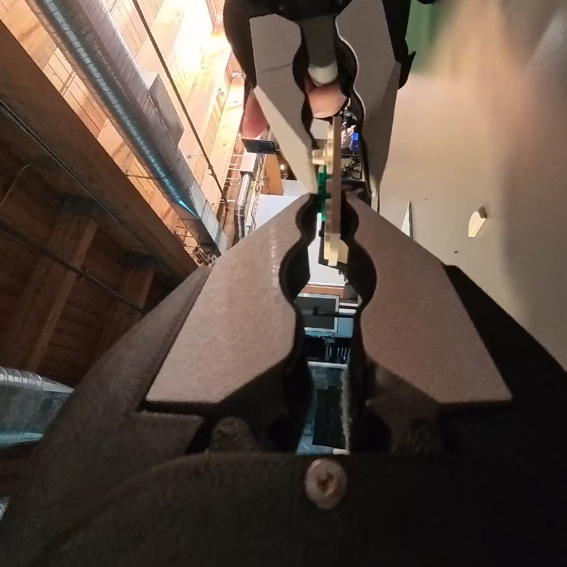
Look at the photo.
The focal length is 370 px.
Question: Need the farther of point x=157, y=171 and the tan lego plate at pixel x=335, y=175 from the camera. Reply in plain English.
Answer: Point x=157, y=171 sits farther back.

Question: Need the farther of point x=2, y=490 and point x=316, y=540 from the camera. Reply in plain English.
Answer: Point x=2, y=490 sits farther back.

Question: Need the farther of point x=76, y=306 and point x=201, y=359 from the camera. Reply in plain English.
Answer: Point x=76, y=306 sits farther back.

